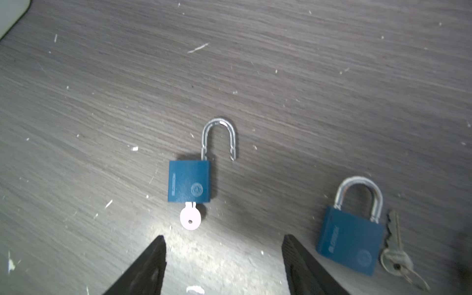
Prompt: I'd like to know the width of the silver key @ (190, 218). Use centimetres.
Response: The silver key @ (190, 218): about 1.9 cm.

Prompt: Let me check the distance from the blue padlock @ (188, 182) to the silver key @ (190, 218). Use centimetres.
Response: 3.0 cm or so.

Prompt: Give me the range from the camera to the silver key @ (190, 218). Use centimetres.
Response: Estimated at 14.5 cm.

